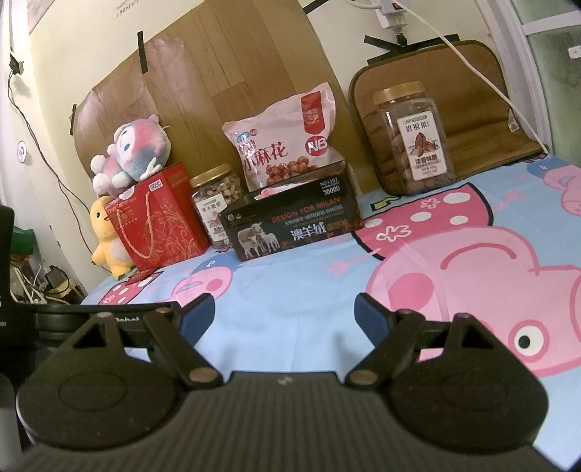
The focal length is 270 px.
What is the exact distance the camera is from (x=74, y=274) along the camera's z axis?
2.221 feet

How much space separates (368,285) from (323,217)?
142 mm

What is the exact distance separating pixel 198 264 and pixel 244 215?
16.9 cm

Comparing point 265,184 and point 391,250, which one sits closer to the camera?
point 391,250

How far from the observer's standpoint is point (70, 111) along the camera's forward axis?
0.585 meters

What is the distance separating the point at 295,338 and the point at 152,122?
55.4cm

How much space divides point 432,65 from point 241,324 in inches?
21.88

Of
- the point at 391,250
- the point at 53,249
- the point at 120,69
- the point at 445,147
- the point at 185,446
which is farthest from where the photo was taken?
the point at 53,249

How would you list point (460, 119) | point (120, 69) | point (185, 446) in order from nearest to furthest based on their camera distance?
point (185, 446) < point (460, 119) < point (120, 69)

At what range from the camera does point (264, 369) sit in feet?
0.642

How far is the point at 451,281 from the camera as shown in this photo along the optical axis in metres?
0.192

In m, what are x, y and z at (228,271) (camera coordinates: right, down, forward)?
(-0.083, 0.057, 0.399)

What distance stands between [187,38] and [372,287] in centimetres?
61.5

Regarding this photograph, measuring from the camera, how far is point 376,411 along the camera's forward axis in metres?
0.045

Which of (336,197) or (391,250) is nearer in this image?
(391,250)

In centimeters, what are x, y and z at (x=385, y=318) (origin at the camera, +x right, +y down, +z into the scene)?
(3.6, 3.0, 8.9)

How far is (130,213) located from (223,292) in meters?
0.336

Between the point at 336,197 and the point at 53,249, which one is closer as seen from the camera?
the point at 336,197

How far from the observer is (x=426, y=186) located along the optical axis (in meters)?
0.363

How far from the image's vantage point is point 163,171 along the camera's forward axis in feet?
1.590

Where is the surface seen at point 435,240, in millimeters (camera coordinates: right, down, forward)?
(158, 7, 252)

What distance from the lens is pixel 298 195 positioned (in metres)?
0.355

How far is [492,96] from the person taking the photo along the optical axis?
1.270 feet
